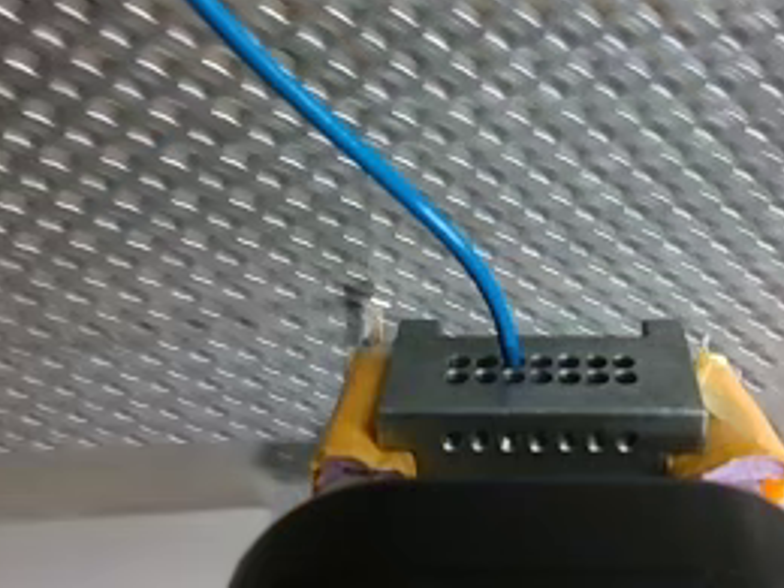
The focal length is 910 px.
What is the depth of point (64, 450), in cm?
43.3
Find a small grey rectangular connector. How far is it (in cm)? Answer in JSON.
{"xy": [589, 414], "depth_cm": 11.3}
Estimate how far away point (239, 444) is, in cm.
44.7
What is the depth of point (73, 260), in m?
0.353
